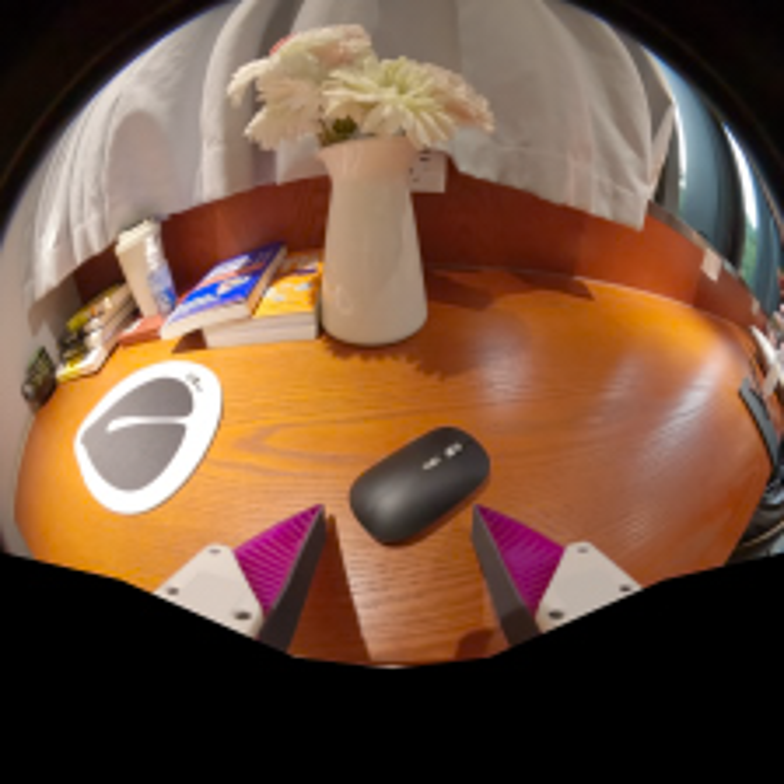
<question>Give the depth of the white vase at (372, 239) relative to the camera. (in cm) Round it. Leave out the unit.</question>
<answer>27</answer>
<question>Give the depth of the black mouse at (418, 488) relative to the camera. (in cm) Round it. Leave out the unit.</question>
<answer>19</answer>
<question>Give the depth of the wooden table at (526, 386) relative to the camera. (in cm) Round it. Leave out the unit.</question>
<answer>29</answer>
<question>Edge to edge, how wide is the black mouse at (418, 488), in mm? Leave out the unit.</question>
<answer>58</answer>
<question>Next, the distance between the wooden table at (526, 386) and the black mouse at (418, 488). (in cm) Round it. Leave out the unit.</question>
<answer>17</answer>
